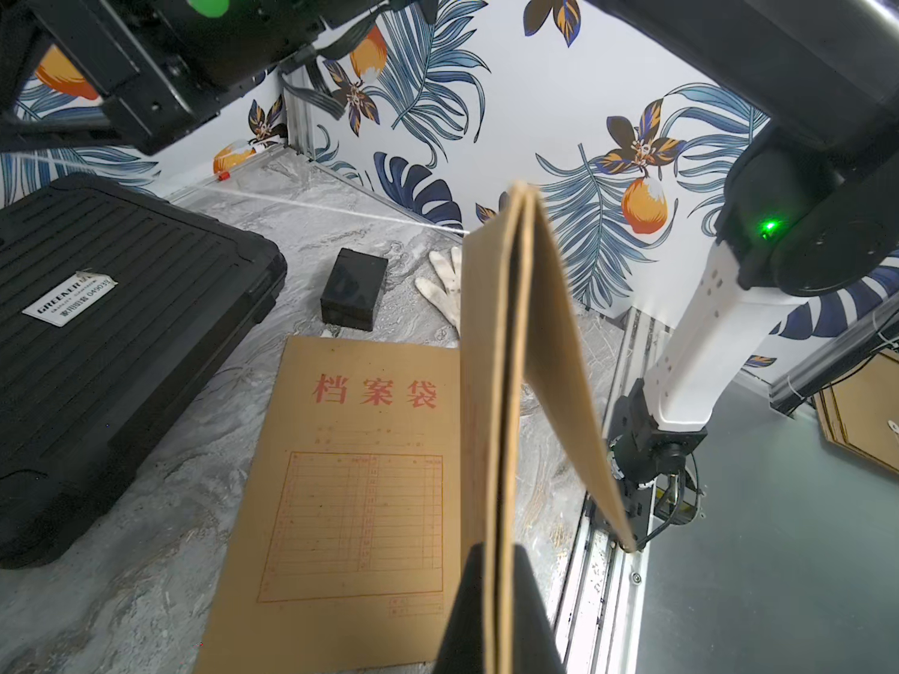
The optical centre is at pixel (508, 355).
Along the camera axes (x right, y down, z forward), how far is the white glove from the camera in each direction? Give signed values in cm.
[-8.5, -5.9, 64.1]
